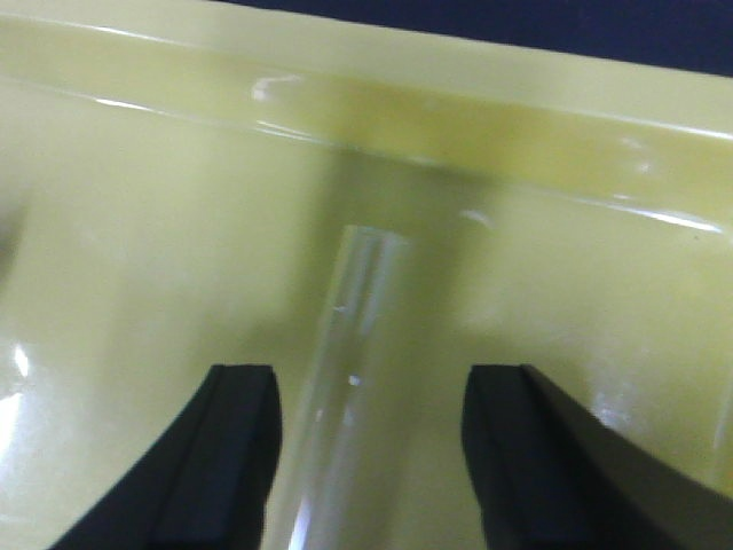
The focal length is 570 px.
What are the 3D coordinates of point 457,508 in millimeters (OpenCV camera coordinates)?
(23, 65, 147)

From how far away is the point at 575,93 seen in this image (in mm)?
125

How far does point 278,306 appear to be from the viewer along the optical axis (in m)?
0.163

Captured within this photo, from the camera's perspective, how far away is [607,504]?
7.0 cm

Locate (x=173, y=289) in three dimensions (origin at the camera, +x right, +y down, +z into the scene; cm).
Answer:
(-5.8, 1.0, 17.1)

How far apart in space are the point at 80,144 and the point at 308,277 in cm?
9.0

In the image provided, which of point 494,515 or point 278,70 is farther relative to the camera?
point 278,70

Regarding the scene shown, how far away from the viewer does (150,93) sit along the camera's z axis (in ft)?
0.570

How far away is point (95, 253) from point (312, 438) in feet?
0.292

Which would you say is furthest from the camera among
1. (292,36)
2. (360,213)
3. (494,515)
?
(360,213)

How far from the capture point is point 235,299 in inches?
6.54

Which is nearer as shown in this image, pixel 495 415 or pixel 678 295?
pixel 495 415

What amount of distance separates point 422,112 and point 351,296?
0.054 meters

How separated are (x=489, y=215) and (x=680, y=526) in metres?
0.102

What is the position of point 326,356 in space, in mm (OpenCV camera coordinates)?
(-11, 28, 159)

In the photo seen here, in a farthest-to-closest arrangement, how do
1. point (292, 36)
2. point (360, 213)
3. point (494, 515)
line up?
point (360, 213), point (292, 36), point (494, 515)

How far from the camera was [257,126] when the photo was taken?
17.2cm

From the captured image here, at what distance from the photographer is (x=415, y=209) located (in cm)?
16.0

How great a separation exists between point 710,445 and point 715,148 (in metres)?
0.071

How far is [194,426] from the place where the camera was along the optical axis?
8.9 cm

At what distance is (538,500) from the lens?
0.251ft

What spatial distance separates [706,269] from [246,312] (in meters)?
0.123
